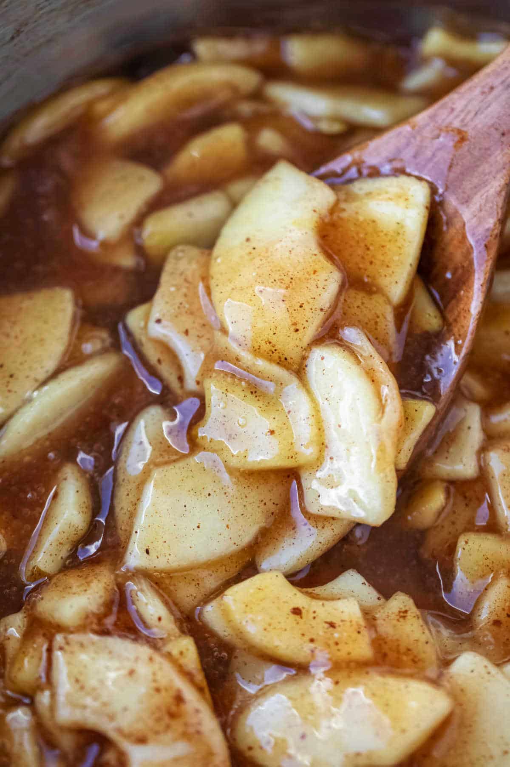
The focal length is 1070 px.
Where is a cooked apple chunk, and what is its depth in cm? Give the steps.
Position in the image: (275, 268)
Edges: (266, 358), (286, 162)
Size in pixels = sqrt((286 - 266)^2 + (358 - 162)^2) = 197 px
True size ≈ 3.8 cm
Distance from the camera = focal length * true size / size in pixels = 1070 * 3.8 / 197 = 20.6 cm
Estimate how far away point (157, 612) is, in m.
0.194
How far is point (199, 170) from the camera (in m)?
0.246
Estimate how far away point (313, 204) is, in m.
0.214
